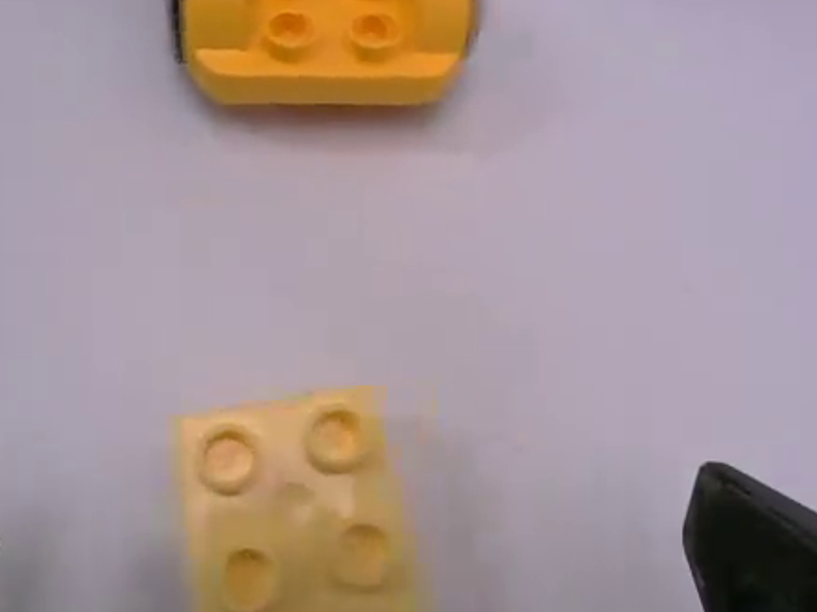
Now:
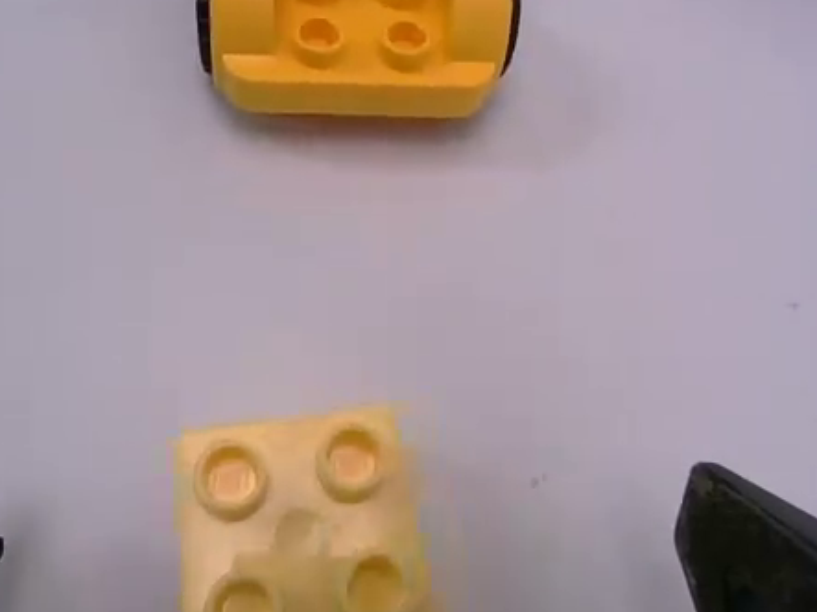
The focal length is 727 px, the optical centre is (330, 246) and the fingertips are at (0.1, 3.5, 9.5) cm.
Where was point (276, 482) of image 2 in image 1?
[269, 460]
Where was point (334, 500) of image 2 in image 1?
[321, 474]
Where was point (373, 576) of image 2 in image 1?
[359, 540]
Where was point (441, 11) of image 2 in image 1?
[406, 1]
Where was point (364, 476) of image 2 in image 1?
[347, 452]
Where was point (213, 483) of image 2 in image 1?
[212, 463]
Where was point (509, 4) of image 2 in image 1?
out of view
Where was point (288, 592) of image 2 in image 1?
[284, 557]
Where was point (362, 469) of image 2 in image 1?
[345, 445]
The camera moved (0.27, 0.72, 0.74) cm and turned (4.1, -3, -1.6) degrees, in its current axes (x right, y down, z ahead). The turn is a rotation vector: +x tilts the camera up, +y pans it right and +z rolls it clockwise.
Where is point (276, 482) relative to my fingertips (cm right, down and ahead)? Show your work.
Same point in image 1: (269, 460)
Lens distortion: small
With the camera's turn undone = (269, 460) rotated by (-4.1, 3, 1.6) degrees = (299, 516)
Parallax in y = 516 - 482 = 34 px
Pixels from centre = 516 - 246 = 270 px
Depth = (focal length × move down - pixels from centre × move ahead) / parallax = (727 × 0.72 - 270 × 0.74) / 34 = (523.44 - 199.8) / 34 = 323.64 / 34 = 9.5 cm
Right of the camera = (x - centre x) × depth / focal length = (276 - 330) × 9.5 / 727 = -0.7 cm
Down from the camera = (y - centre y) × depth / focal length = (482 - 246) × 9.5 / 727 = 3.1 cm
Offset = (right, down, depth) - fingertips = (-0.7, 3.1, 9.5) - (0.1, 3.5, 9.5) = (-0.8, -0.4, 0.0) cm
If I closed now, would that point be between the fingertips? yes
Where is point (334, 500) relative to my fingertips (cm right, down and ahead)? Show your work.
Same point in image 1: (321, 474)
Lens distortion: small
With the camera's turn undone = (321, 474) rotated by (-4.1, 3, 1.6) degrees = (352, 533)
Parallax in y = 533 - 500 = 33 px
Pixels from centre = 533 - 246 = 287 px
Depth = (focal length × move down - pixels from centre × move ahead) / parallax = (727 × 0.72 - 287 × 0.74) / 33 = (523.44 - 212.38) / 33 = 311.06 / 33 = 9.4 cm
Right of the camera = (x - centre x) × depth / focal length = (334 - 330) × 9.4 / 727 = 0.1 cm
Down from the camera = (y - centre y) × depth / focal length = (500 - 246) × 9.4 / 727 = 3.3 cm
Offset = (right, down, depth) - fingertips = (0.1, 3.3, 9.4) - (0.1, 3.5, 9.5) = (0.0, -0.2, -0.1) cm
If I closed now, would that point be between the fingertips? yes
